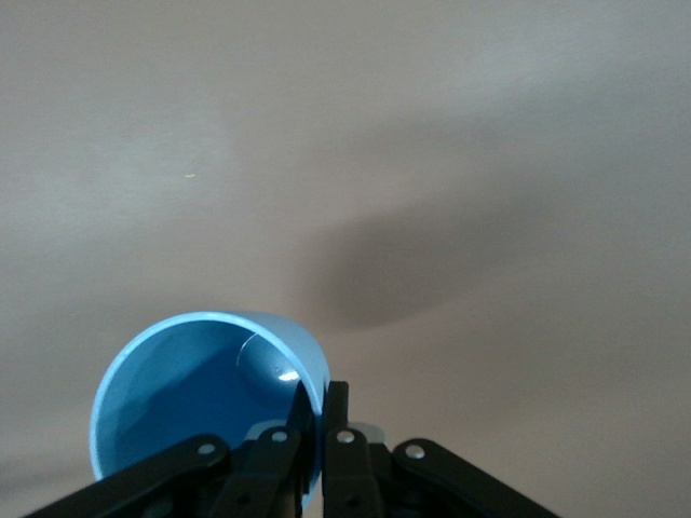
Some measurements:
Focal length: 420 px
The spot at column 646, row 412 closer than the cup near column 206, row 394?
No
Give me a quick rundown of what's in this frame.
A black two-finger gripper at the bottom of the frame is pinching the wall of a blue cup, with the cup's open end facing the camera. The rest is a plain greyish-beige surface with soft shadows and a few dull reflections. No other objects stand out.
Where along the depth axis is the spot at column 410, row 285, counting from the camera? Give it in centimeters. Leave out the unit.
33.9
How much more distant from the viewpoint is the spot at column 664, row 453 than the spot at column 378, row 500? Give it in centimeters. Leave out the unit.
31.0
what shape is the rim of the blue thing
The rim is round.
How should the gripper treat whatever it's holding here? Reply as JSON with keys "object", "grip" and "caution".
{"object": "blue cup", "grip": "keep one finger inside and one outside, pinching the wall with moderate force", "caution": "avoid squeezing hard enough to bend the wall, and don't let it twist in the fingers"}
